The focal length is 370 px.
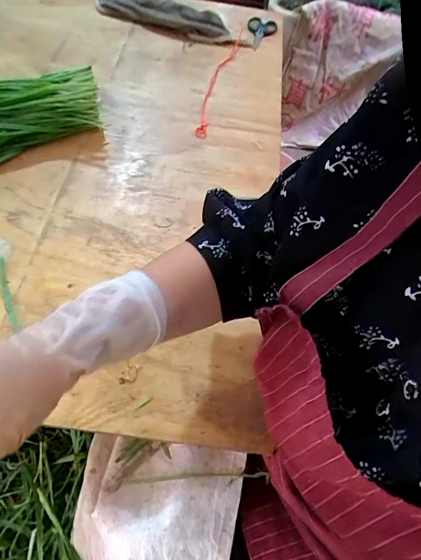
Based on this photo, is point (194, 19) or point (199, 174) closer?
point (199, 174)

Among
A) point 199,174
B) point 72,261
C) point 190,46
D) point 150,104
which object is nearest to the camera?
point 72,261

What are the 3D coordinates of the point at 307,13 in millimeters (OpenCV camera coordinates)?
(325, -898, 1257)

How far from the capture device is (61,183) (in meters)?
0.53

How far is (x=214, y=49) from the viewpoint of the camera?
79.0 cm

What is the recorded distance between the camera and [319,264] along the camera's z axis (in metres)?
0.25

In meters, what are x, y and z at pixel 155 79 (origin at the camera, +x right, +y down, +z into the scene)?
(-0.104, -0.376, 0.700)

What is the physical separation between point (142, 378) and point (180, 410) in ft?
0.17

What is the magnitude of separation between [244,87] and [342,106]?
0.86m

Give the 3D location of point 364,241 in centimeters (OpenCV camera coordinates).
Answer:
(9.7, -2.5, 23.6)

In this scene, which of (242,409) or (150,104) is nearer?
(242,409)

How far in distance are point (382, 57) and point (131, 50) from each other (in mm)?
1015

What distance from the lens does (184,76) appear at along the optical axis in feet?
2.40

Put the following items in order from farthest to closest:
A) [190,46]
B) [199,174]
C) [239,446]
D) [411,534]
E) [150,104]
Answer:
1. [190,46]
2. [150,104]
3. [199,174]
4. [239,446]
5. [411,534]

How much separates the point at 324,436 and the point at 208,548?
0.756ft

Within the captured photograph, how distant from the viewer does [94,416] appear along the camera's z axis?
1.230 ft

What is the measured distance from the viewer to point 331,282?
9.52 inches

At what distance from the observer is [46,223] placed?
0.49 meters

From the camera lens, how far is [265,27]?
0.84 meters

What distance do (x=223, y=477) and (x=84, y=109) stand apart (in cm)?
54.4

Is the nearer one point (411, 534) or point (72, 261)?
point (411, 534)

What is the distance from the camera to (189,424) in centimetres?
37.9

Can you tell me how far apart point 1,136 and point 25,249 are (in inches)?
7.41
